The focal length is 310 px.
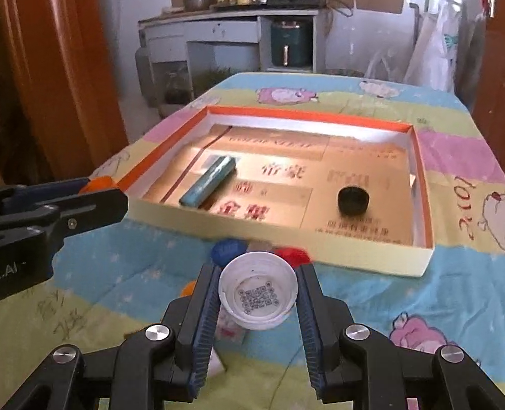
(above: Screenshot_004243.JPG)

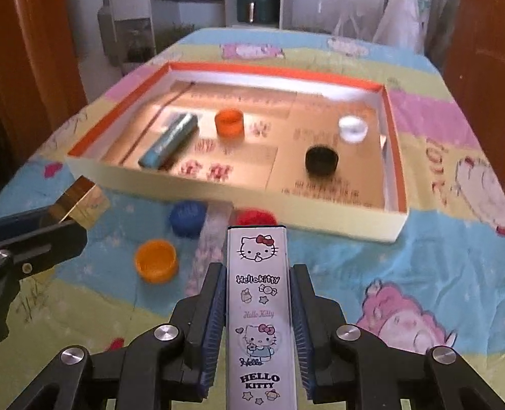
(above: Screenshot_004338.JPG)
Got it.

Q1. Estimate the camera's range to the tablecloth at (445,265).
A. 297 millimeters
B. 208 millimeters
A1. B. 208 millimeters

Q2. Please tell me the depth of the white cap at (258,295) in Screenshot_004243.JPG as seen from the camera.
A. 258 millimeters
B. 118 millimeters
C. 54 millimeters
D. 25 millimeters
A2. B. 118 millimeters

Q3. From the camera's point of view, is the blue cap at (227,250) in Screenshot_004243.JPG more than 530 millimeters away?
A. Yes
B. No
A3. B. No

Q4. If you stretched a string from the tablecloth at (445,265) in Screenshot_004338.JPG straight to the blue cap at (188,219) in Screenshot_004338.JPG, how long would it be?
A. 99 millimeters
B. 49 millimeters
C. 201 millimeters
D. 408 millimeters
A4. C. 201 millimeters

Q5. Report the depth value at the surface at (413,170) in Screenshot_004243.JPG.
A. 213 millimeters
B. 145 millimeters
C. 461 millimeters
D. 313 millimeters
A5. D. 313 millimeters

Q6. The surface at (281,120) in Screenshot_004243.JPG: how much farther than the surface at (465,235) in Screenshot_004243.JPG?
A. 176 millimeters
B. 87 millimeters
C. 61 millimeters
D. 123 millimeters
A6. A. 176 millimeters

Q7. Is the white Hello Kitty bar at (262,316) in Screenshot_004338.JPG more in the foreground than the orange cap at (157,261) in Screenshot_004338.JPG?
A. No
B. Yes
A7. B. Yes

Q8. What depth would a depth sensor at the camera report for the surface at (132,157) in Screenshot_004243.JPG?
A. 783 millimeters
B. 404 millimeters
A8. B. 404 millimeters

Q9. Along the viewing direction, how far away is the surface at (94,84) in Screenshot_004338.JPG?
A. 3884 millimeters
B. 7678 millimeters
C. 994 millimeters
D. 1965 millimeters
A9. D. 1965 millimeters

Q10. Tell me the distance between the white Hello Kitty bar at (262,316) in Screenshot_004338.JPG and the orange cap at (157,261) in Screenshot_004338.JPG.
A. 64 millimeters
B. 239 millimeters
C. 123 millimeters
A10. C. 123 millimeters

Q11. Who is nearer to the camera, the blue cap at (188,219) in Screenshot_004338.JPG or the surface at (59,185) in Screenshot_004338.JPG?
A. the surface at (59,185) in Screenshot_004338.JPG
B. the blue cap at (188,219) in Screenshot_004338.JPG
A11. B. the blue cap at (188,219) in Screenshot_004338.JPG

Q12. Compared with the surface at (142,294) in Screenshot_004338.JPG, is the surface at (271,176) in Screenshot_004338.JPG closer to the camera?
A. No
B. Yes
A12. A. No

